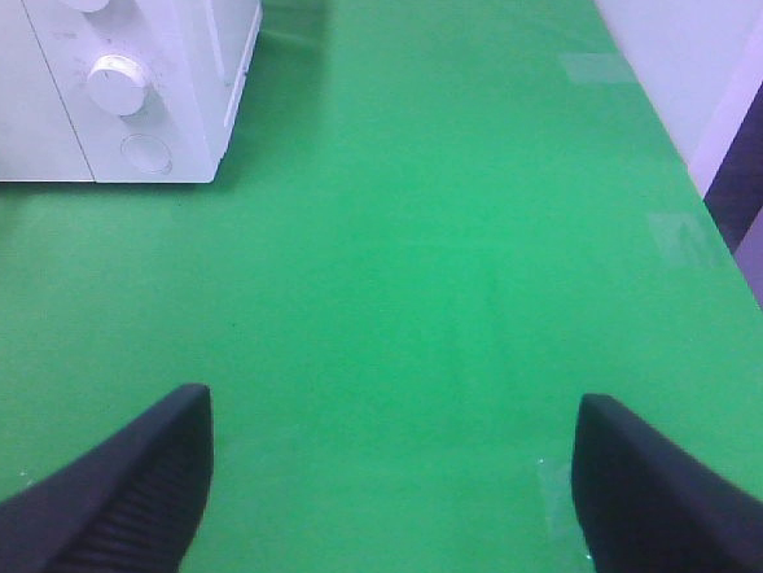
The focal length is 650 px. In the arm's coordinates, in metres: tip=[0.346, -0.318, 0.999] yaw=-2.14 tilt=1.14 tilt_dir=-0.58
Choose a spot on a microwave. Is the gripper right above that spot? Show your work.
Microwave: pixel (179, 95)
Where the gripper would land: below the picture
Error right in the picture: about -0.145 m
Error up in the picture: about 0.339 m
Picture right, in the arm's axes = (cos(yaw), sin(yaw)) = (cos(-2.14), sin(-2.14)) = (-0.539, -0.842)
Picture up, in the arm's axes = (-sin(yaw), cos(yaw)) = (0.842, -0.539)
Move = error right * picture right + error up * picture up = -0.145 * (-0.539, -0.842) + 0.339 * (0.842, -0.539) = (0.364, -0.061) m
Target = tip + move = (0.346, -0.318) + (0.364, -0.061) = (0.710, -0.379) m
Distance to move = sqrt(0.364^2 + (-0.061)^2) = 0.369 m
Lined up (within 0.02 m)? 0.369 >= 0.02, so no
